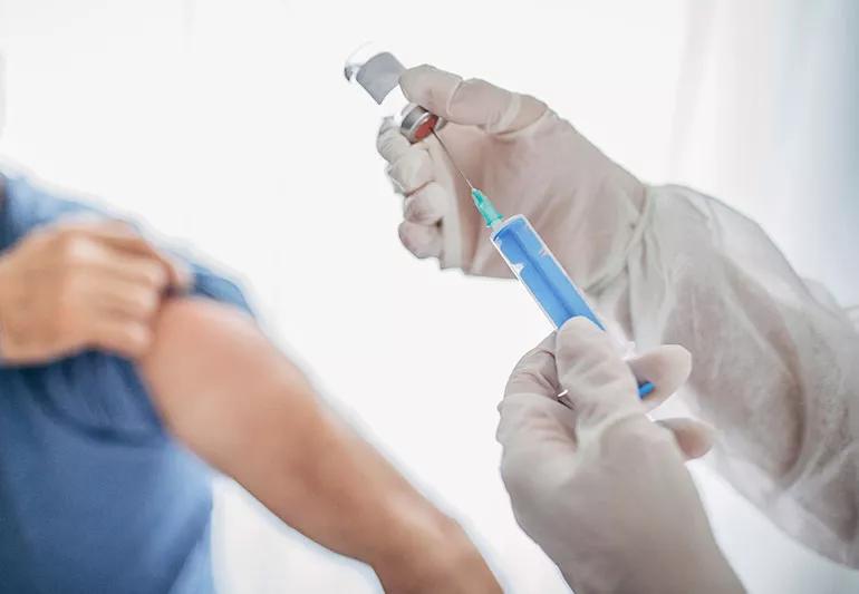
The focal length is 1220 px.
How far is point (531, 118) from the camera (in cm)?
52.0
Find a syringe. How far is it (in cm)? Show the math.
Location: (534, 264)
Endpoints: (432, 133), (644, 396)
Apparent size = √((644 - 432)² + (396 - 133)²) = 338 px
True size ≈ 12.9 cm
Distance = focal length · true size / apparent size = 1220 · 12.9 / 338 = 46.6 cm
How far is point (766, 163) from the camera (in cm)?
54.8
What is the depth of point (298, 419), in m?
0.457
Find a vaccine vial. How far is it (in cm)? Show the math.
Location: (388, 91)
Endpoints: (355, 51), (427, 135)
Apparent size = √((427 - 355)² + (135 - 51)²) = 111 px
True size ≈ 4.5 cm
Distance = focal length · true size / apparent size = 1220 · 4.5 / 111 = 49.5 cm
